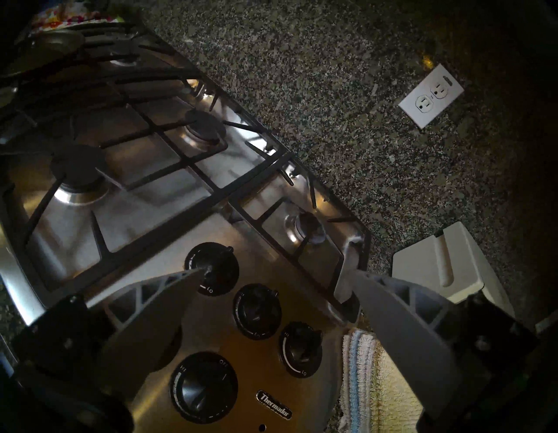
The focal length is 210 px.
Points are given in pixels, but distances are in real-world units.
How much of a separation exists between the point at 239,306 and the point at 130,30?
29.21 inches

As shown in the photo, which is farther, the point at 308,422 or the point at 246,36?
the point at 246,36

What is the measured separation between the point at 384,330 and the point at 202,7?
724mm

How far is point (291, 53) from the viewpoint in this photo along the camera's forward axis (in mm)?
429

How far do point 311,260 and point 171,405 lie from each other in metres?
0.26

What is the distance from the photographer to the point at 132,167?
10.03 inches

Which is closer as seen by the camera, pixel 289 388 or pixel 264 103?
pixel 289 388

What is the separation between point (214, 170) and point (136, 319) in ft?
0.96

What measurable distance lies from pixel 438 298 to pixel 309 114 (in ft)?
1.59

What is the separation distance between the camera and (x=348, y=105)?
0.43 m

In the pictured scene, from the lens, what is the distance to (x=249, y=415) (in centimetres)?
18.2

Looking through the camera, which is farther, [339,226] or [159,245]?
[339,226]

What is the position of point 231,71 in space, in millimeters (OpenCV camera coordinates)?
(-113, -363, 507)

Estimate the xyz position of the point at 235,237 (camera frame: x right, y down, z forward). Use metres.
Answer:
(-0.057, 0.034, 0.295)

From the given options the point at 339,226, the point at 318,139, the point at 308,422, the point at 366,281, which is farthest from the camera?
the point at 318,139

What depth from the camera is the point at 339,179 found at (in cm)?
52.0

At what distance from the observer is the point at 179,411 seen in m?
0.15

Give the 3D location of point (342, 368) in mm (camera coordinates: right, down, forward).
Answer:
(93, 216, 269)

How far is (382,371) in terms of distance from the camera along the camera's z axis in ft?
0.69

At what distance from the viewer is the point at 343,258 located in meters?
0.37

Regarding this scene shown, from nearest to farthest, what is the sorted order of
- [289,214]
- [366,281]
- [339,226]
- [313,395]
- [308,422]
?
1. [366,281]
2. [308,422]
3. [313,395]
4. [289,214]
5. [339,226]

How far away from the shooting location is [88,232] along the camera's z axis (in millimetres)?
210

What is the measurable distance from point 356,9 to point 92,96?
49.0 cm
